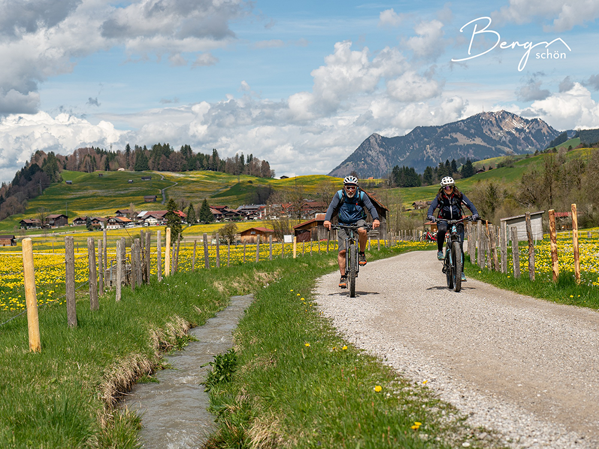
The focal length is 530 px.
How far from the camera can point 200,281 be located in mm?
19688

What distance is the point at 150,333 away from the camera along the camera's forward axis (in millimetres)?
11594

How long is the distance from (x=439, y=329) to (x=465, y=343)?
1.05 metres

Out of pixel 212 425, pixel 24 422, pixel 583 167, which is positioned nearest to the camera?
pixel 24 422

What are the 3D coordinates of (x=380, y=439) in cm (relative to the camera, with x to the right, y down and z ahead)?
(71, 188, 463)

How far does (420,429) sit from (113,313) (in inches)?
343

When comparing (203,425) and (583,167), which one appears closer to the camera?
(203,425)

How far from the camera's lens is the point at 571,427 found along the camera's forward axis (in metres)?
4.54

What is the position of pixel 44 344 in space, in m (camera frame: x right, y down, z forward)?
(-4.25, 2.00, 8.80)

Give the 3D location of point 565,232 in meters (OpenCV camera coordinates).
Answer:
(34.30, 1.04, 68.19)

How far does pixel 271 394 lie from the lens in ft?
23.2

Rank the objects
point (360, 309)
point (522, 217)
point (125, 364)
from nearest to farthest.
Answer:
point (125, 364) → point (360, 309) → point (522, 217)

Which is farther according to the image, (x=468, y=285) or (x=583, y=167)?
(x=583, y=167)

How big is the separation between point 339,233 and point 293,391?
641 centimetres

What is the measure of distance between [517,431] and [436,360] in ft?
7.49

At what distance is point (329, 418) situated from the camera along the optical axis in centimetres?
535

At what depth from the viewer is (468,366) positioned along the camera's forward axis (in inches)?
256

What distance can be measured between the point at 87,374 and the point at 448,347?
540cm

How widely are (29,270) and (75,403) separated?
259 centimetres

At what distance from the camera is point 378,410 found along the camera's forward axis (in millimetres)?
5133

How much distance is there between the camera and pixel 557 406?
16.4ft

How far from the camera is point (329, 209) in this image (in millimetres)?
12148

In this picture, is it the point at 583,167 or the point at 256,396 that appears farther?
the point at 583,167
